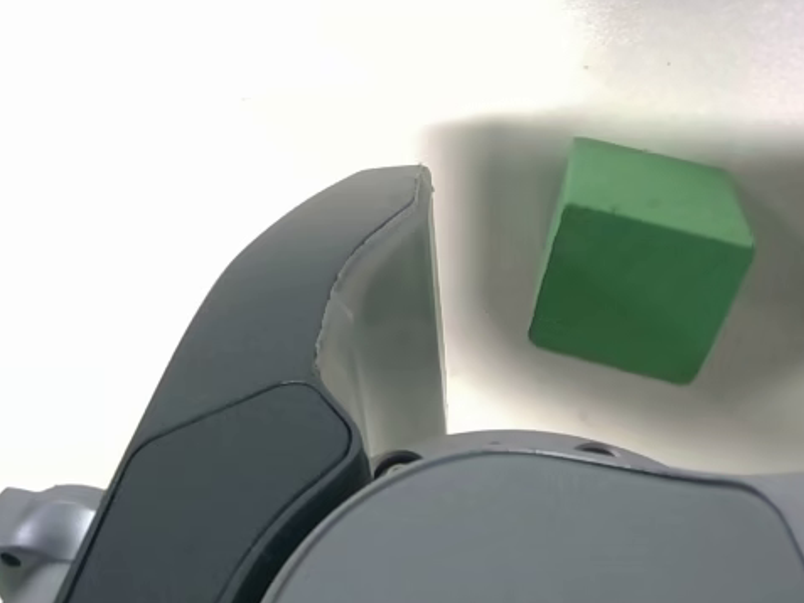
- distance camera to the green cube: 13.9 centimeters
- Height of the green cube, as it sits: 4.1 centimeters
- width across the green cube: 4.0 centimeters
